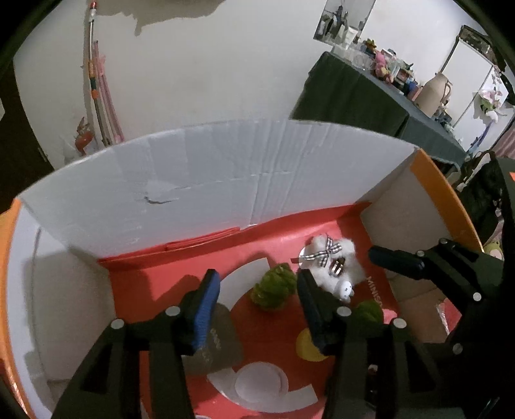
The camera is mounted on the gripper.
### 1 cm of clearance, enough for the green fuzzy plush at [270, 293]? (yes/no)
no

### what is distance of the cardboard box to the camera
Measure in cm. A rough figure will do. Tell me briefly.
10 cm from the camera.

### Check the length of the green fuzzy plush at [270, 293]. Measure in cm. A rough figure will do. Tell me briefly.
Best guess, 4 cm.

